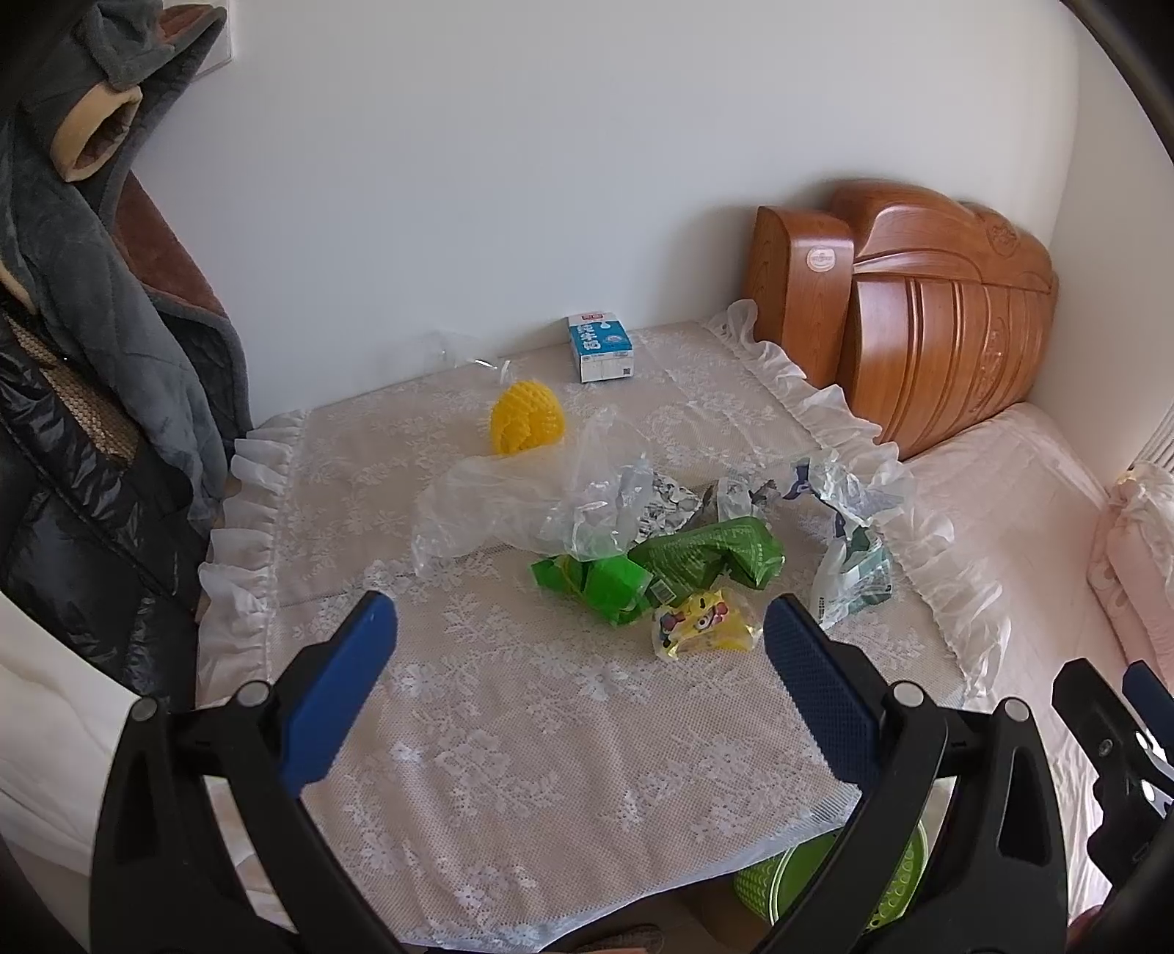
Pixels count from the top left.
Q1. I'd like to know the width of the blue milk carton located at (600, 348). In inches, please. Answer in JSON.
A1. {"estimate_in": 2.7}

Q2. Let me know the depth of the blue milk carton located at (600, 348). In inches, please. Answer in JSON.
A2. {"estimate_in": 19.9}

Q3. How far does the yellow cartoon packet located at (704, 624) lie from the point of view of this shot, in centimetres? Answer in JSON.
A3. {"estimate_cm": 29.1}

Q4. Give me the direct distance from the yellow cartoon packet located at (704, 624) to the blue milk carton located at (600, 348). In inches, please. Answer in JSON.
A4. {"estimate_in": 13.2}

